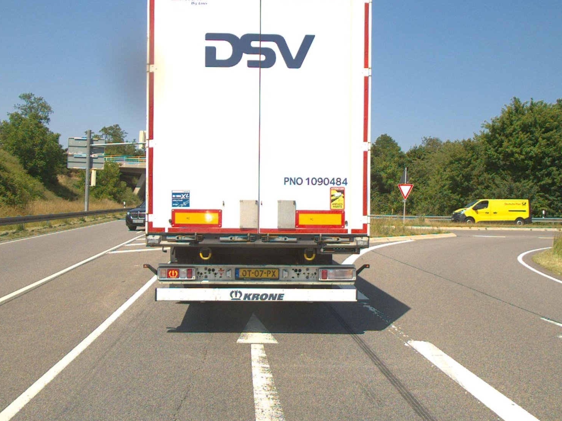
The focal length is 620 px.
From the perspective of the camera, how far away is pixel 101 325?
24.6 ft

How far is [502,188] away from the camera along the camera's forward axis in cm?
5371

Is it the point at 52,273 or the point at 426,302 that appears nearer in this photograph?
the point at 426,302

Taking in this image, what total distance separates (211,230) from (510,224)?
36.3 m

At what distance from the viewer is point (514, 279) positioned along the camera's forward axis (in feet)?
45.1

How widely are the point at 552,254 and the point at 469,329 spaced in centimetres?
1552

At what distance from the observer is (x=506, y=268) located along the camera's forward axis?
16.3m

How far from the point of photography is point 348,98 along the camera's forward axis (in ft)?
24.4

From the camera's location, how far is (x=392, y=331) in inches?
296

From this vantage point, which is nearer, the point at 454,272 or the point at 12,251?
the point at 454,272

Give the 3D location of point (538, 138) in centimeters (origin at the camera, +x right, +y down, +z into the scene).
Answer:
(2110, -563, 5124)

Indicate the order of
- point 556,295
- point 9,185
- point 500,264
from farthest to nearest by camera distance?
1. point 9,185
2. point 500,264
3. point 556,295

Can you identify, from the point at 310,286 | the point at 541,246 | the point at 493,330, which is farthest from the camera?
the point at 541,246

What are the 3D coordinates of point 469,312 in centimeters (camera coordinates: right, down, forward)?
(270, 140, 899)

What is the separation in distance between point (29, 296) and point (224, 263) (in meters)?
3.13

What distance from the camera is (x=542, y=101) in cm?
5479

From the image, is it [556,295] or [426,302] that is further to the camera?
[556,295]

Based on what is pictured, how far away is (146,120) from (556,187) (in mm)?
51220

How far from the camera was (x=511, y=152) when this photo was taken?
52.7m

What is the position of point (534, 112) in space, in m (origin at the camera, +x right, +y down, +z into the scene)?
(21.04, -7.78, 51.96)

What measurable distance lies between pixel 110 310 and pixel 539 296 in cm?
733

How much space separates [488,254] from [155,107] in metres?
16.3

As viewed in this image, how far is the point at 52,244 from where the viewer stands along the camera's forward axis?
68.7ft
